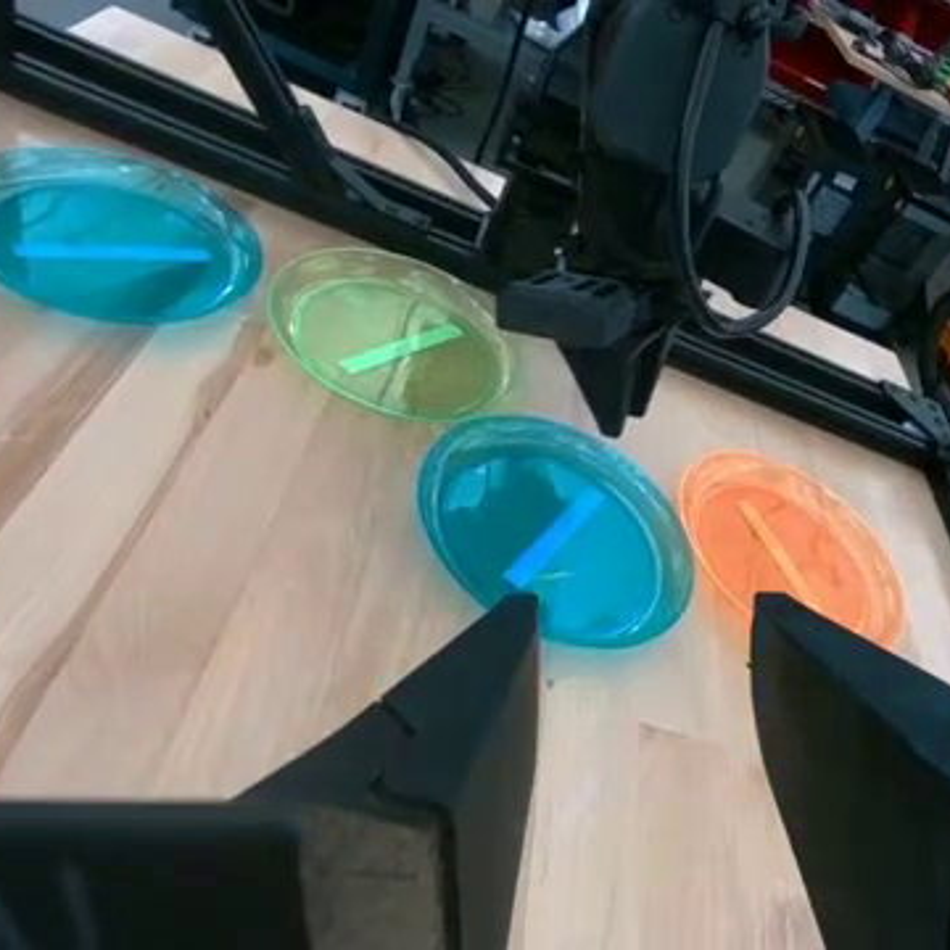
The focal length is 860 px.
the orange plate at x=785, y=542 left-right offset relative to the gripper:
13.0 centimeters right
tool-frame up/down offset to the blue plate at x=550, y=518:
12.5 centimeters down
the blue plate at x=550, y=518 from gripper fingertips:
35.2 centimeters
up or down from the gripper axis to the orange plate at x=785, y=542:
down
